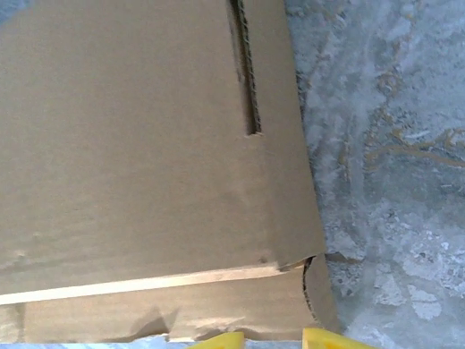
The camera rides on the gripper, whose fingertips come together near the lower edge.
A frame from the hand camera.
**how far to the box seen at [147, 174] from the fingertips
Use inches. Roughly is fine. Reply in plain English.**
From the end effector fingertips to the box seen at [147, 174] it is 4 inches.

